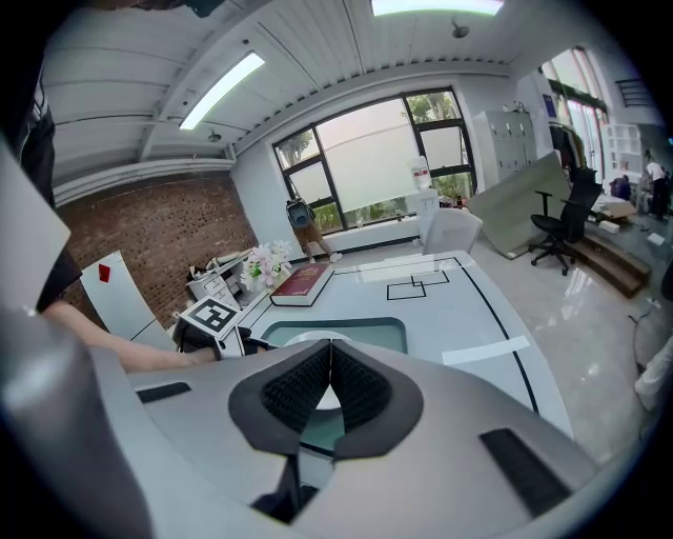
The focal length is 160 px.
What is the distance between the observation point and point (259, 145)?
2.609 m

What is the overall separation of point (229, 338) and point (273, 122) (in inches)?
137.52

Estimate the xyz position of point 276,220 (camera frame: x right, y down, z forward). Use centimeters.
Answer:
(-126.2, -94.9, 328.1)

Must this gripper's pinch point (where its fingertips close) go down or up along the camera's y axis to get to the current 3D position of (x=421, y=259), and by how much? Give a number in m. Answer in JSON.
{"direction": "up", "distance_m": 0.069}

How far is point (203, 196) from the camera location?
2.409 metres

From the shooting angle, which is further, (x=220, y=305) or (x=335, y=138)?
(x=335, y=138)

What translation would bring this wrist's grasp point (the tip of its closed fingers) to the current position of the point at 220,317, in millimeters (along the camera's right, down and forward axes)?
(-149, 20, 78)

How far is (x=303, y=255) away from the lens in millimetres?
3470

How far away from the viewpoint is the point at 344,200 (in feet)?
9.758

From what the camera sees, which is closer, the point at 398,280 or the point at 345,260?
the point at 398,280

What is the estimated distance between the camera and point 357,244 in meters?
2.975

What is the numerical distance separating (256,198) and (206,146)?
4.936ft

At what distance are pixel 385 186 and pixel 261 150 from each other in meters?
2.571

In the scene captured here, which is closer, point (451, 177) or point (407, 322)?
point (407, 322)

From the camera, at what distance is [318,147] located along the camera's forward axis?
2623 mm

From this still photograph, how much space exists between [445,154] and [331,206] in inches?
92.31

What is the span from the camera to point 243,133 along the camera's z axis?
232.9 cm

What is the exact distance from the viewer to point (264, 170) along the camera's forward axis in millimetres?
2830

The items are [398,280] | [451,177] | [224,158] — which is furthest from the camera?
[224,158]

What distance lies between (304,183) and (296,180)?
0.208 metres

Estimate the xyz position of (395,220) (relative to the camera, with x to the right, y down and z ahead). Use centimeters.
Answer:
(112.6, -79.2, 272.4)

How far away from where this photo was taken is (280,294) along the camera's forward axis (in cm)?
50.2

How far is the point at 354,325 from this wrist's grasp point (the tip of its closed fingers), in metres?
0.255

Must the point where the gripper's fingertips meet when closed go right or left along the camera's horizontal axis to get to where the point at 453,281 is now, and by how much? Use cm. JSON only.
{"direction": "right", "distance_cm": 32.1}

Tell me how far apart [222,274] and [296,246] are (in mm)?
1592

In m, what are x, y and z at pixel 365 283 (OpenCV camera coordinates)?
(0.099, 0.062, 0.493)

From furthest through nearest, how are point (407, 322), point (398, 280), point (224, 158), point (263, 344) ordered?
point (224, 158) → point (398, 280) → point (407, 322) → point (263, 344)
